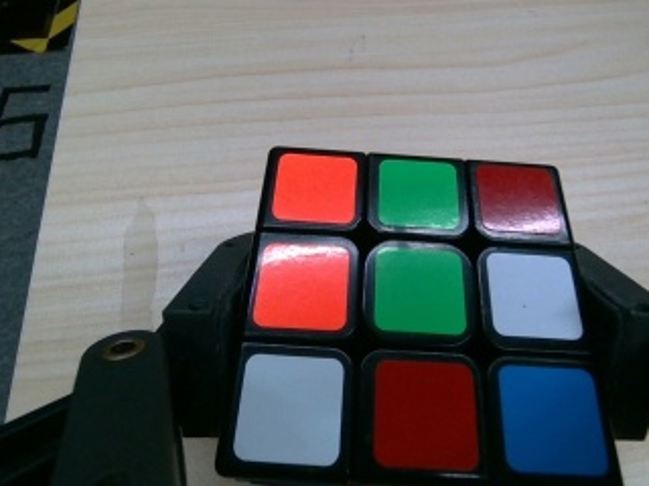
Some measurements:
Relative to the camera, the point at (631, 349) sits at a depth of 6.6cm.
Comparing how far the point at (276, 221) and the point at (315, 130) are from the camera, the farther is the point at (315, 130).
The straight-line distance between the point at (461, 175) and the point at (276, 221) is 3.9cm.
